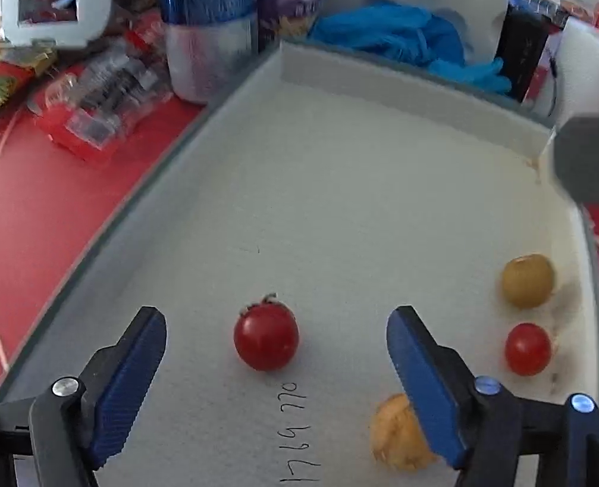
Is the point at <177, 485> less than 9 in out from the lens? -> yes
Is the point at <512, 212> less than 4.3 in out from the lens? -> no
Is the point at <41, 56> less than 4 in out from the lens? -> no
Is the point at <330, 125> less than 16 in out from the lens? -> yes
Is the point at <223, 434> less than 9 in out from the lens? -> yes
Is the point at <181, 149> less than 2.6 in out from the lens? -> no
